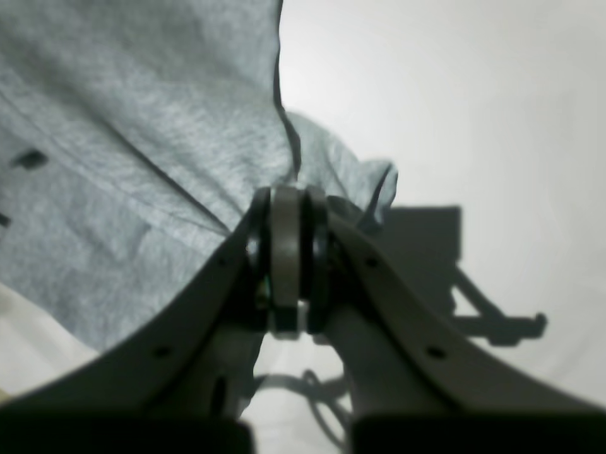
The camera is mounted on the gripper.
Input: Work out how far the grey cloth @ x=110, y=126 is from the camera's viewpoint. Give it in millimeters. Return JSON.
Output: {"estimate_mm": 207}
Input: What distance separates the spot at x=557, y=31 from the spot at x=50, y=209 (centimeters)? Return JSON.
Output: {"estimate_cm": 30.8}
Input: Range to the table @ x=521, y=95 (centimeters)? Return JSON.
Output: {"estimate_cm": 18.8}
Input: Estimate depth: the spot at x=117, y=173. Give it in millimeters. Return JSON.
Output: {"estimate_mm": 201}
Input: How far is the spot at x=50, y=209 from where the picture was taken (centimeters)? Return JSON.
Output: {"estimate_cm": 21.7}
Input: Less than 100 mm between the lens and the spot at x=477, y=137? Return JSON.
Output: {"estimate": false}
